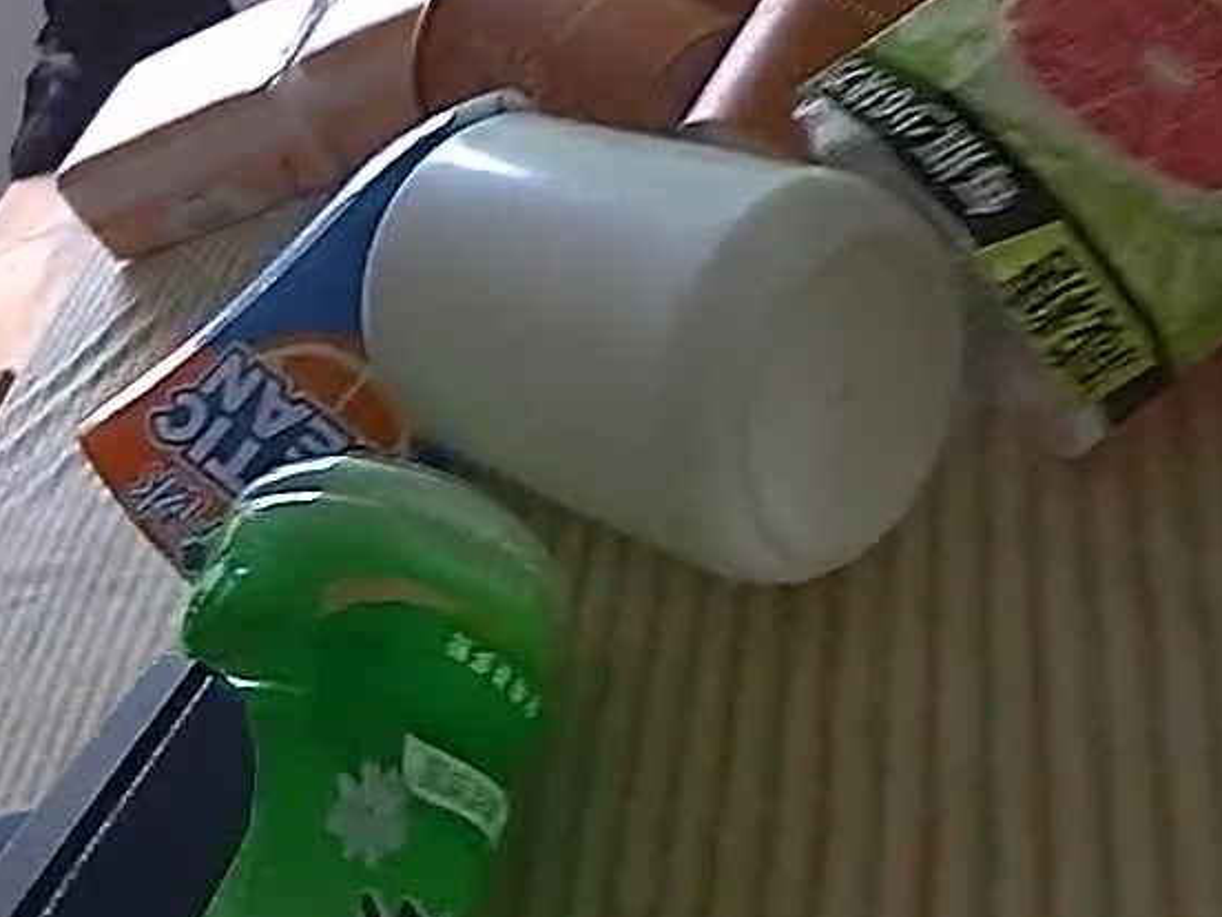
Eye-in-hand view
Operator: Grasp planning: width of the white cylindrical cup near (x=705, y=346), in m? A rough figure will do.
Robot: Roughly 0.07 m.
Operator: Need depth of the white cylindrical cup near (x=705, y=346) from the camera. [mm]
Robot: 210 mm or so.
